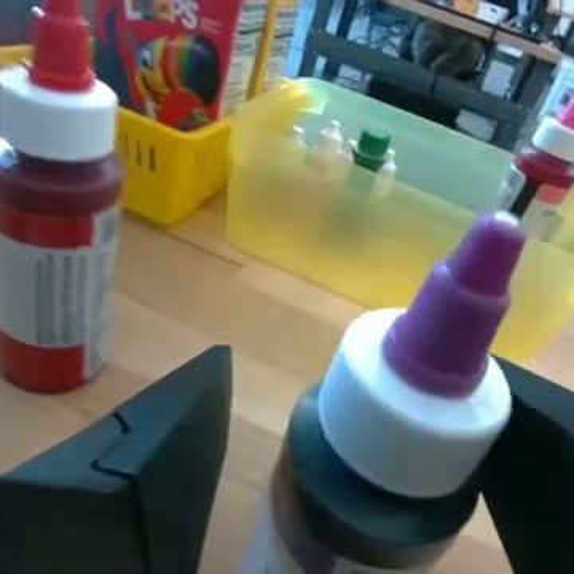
Q: how much further forward from the jaw tips to the cereal box at <179, 45>
[meters]
A: 0.179
Q: the purple-tipped bottle at <410, 418> less than 0.087 metres from the end effector fingertips
Return a boolean.
A: True
Q: Do I correct left or right to get aligned with the cereal box at <179, 45>?
A: left
